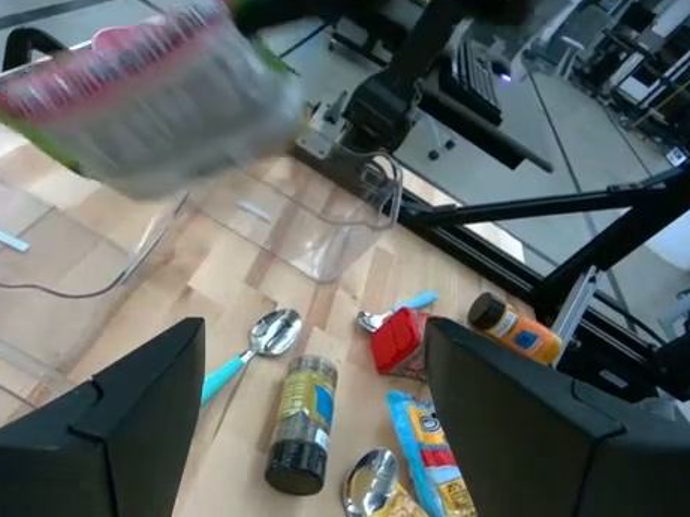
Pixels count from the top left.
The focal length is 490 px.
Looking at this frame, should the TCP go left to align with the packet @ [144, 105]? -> Yep
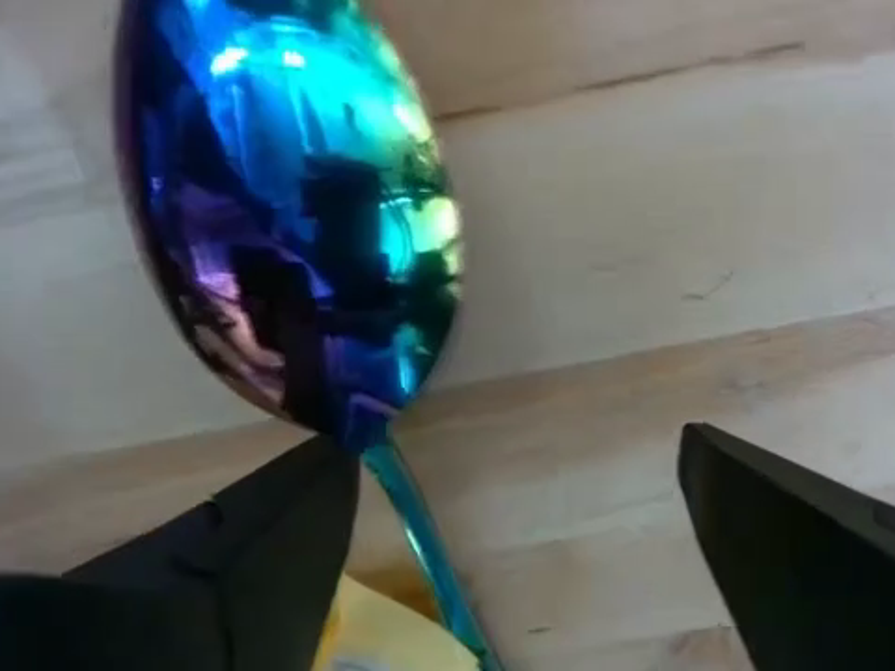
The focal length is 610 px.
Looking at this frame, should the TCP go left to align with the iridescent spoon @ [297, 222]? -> Yep
